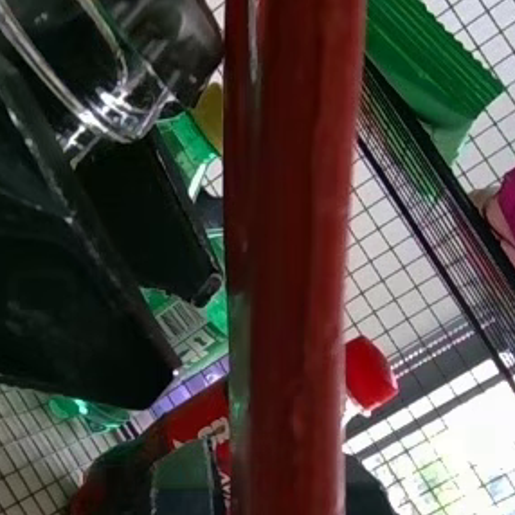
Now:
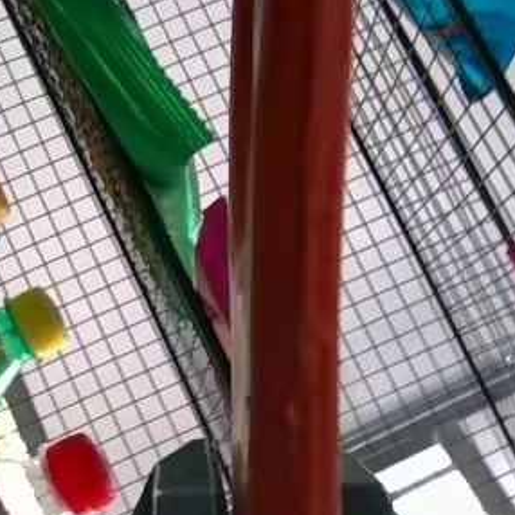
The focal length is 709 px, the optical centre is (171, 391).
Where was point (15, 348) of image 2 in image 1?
hidden
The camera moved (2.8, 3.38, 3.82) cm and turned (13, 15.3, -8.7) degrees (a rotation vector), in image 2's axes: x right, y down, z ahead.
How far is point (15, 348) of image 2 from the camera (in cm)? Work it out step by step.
Match in image 1: hidden, so can't triangulate
Depth by eye ≈ 30.7 cm
